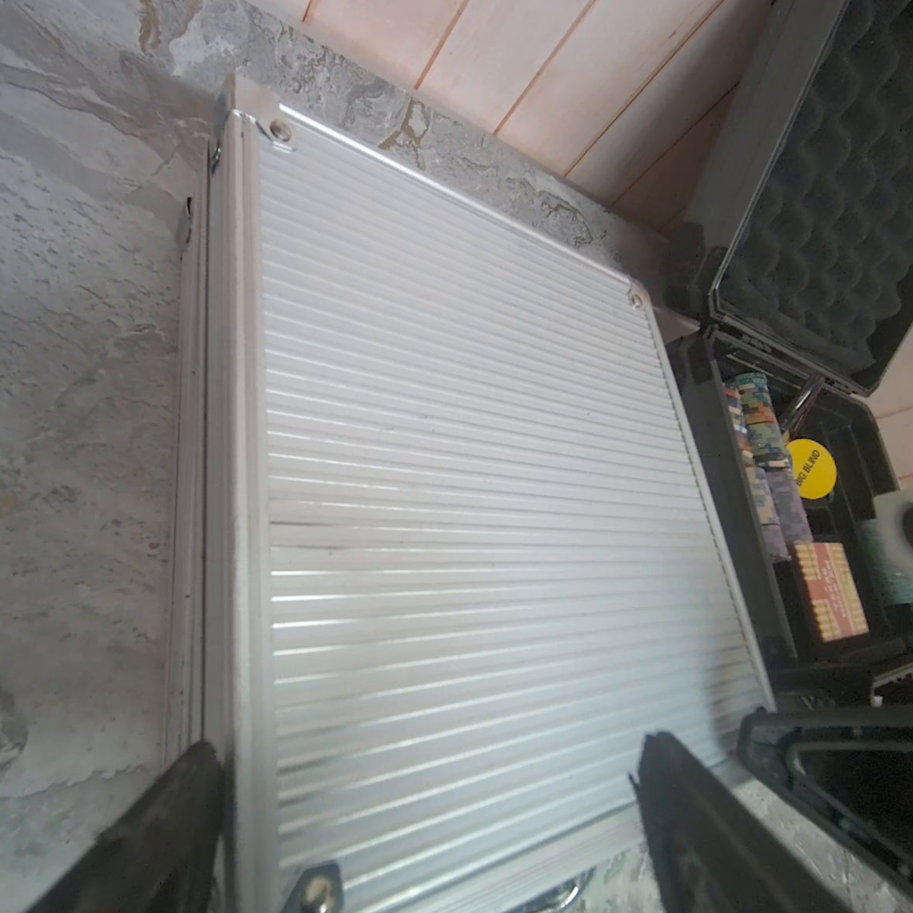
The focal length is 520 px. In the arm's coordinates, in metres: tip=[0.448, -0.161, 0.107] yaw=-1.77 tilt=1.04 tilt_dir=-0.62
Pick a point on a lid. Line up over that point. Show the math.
Lid: pixel (469, 511)
Where the gripper would land: (380, 753)
Offset right in the picture ~ 0.024 m
Offset up in the picture ~ 0.055 m
Picture right, in the arm's axes = (cos(yaw), sin(yaw)) = (cos(-1.77), sin(-1.77)) = (-0.198, -0.980)
Picture up, in the arm's axes = (-sin(yaw), cos(yaw)) = (0.980, -0.198)
Move = offset right * picture right + offset up * picture up = 0.024 * (-0.198, -0.980) + 0.055 * (0.980, -0.198) = (0.049, -0.034) m
New position = tip + move = (0.448, -0.161) + (0.049, -0.034) = (0.497, -0.195) m
Length of the move = sqrt(0.049**2 + (-0.034)**2) = 0.060 m
Lined up before the move (within 0.02 m)? 0.060 >= 0.02, so no
